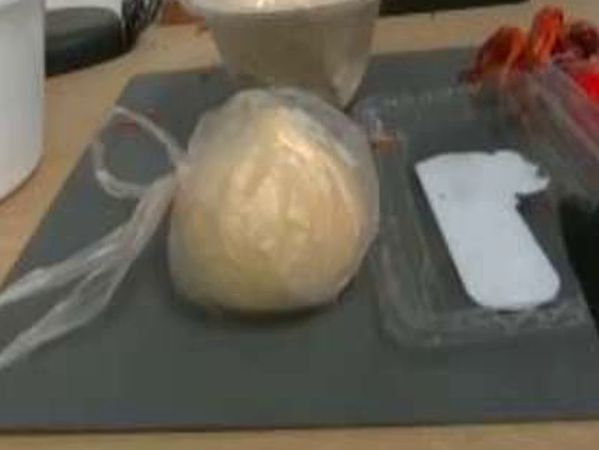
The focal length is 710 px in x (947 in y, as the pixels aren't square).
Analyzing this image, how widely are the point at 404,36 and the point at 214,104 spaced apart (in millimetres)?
212

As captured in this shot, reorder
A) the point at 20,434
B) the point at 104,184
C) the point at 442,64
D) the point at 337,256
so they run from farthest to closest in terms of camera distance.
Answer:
the point at 442,64
the point at 104,184
the point at 337,256
the point at 20,434

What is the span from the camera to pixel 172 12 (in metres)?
0.76

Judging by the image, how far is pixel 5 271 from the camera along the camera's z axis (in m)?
0.33

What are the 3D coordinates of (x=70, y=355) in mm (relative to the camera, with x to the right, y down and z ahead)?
(-89, 38, 263)

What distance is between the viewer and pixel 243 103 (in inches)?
11.58

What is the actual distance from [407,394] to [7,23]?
252 mm

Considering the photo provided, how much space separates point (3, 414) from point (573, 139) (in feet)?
0.90

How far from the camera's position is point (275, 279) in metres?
0.27

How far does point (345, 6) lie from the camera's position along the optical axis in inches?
15.63

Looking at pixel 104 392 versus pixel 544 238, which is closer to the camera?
pixel 104 392

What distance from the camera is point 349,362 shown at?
10.12 inches

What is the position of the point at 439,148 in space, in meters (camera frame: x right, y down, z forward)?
(0.075, -0.032, 0.403)

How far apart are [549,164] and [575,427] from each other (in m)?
0.16

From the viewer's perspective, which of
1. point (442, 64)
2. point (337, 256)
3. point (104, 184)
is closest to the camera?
point (337, 256)

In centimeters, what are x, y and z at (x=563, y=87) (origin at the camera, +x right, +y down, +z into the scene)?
(13.4, -5.4, 38.4)

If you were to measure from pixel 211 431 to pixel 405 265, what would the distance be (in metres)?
0.11

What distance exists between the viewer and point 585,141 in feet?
1.14

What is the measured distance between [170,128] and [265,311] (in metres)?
0.23

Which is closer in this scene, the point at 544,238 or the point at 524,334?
the point at 524,334

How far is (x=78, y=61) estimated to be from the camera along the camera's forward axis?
62.9 centimetres

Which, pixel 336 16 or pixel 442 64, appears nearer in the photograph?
pixel 336 16

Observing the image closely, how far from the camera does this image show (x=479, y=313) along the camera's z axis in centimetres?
25.8
